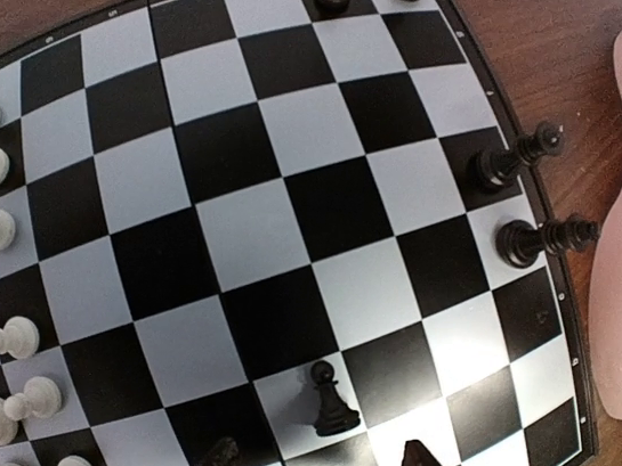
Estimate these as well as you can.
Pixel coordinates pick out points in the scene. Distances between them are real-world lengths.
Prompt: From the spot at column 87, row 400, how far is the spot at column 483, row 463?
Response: Approx. 156 millimetres

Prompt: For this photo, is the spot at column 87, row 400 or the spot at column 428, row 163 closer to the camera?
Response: The spot at column 87, row 400

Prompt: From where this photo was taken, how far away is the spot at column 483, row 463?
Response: Approx. 126 millimetres

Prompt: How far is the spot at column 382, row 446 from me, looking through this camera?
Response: Approx. 123 millimetres

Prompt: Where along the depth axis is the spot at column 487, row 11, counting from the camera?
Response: Approx. 181 millimetres

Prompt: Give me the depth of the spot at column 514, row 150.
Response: Approx. 124 millimetres

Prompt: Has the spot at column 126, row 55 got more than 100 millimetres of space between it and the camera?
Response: Yes

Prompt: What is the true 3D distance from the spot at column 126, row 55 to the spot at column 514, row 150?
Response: Approx. 155 millimetres

